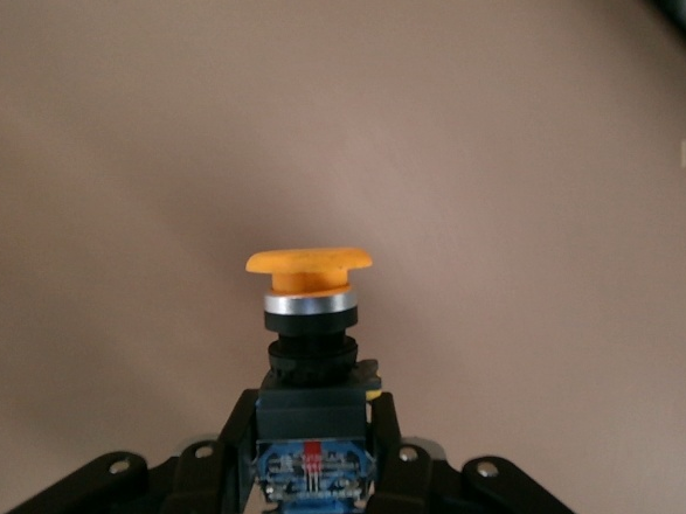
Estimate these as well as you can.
The distance between the camera and the surface at 387,366 comes out to 40 cm.
Of the two, the surface at 439,279 and the surface at 293,332, the one nearest the camera is the surface at 293,332.
From where the picture was taken, the surface at 129,472 is about 11 cm away.
From the surface at 90,483 to the surface at 566,162 it is 39 cm.
Of the surface at 566,162 and the surface at 90,483, nearest the camera position is the surface at 90,483.
The distance from the camera to the surface at 34,214 is 39 cm.
